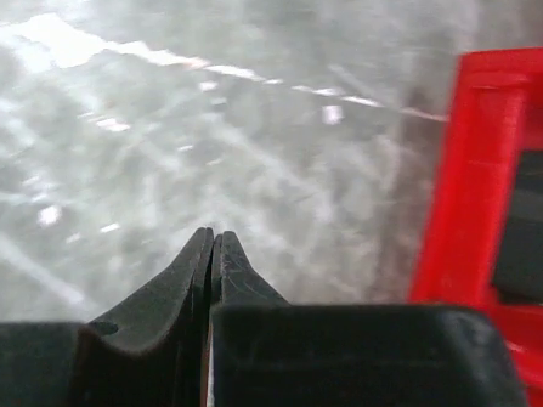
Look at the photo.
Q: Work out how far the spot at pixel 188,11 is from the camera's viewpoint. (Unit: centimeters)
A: 21.5 cm
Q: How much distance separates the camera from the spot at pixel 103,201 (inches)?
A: 8.7 in
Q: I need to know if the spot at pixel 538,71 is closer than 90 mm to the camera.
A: no
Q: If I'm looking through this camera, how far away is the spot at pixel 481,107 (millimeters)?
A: 189 mm
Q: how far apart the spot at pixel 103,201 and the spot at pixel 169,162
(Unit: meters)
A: 0.036 m
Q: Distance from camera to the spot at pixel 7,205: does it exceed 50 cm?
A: no
